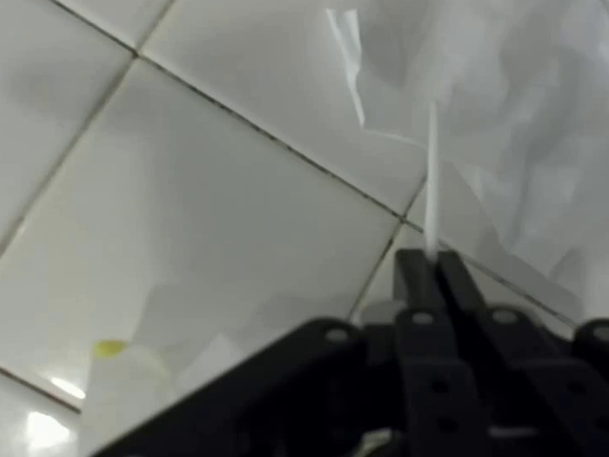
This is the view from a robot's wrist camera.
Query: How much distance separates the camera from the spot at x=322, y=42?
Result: It's about 226 millimetres away.
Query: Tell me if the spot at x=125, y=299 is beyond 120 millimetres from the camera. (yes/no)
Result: Yes.
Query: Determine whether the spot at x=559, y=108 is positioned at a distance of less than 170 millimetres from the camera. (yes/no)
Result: No.
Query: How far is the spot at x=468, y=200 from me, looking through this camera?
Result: Estimated at 231 millimetres.
